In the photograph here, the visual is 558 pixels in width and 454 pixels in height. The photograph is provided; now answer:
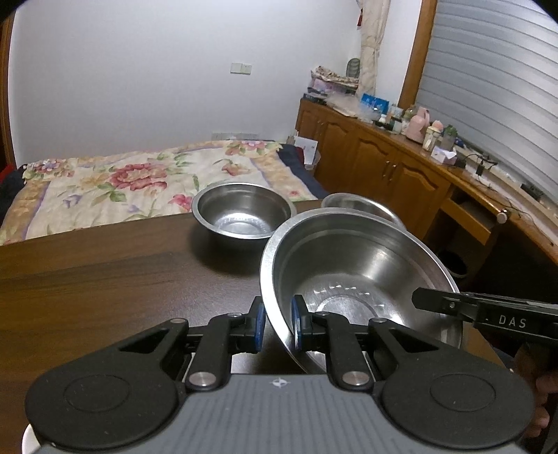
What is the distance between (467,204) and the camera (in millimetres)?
1048

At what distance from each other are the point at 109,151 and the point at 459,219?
2.356 m

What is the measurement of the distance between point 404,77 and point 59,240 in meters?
2.126

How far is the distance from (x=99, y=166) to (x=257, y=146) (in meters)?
0.839

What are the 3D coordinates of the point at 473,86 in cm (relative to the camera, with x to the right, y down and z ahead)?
(123.3, -99.9, 108.5)

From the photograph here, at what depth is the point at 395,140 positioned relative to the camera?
4.342ft

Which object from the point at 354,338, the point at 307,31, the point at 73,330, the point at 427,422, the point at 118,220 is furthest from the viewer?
the point at 307,31

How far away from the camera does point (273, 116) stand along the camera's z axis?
6.763 ft

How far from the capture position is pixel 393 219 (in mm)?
384

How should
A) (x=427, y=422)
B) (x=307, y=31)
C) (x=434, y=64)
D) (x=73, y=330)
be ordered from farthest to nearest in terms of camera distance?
(x=307, y=31), (x=434, y=64), (x=73, y=330), (x=427, y=422)

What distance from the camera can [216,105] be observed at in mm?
1808

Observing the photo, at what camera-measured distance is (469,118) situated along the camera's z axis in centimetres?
119.8

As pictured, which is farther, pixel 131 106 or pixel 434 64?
pixel 131 106

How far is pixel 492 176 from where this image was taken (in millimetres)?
1085

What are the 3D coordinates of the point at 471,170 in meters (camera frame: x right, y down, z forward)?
(1.140, -0.434, 1.203)

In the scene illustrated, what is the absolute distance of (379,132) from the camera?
4.583 feet

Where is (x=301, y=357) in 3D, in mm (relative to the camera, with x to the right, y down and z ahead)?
(10, 57, 121)

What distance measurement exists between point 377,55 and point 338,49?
1.378 feet

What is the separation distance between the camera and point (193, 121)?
1810 mm

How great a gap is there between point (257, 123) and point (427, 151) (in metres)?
1.393

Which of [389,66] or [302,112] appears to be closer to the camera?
[389,66]

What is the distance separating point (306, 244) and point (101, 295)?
0.714 ft

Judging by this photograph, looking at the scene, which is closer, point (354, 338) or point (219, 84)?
point (354, 338)
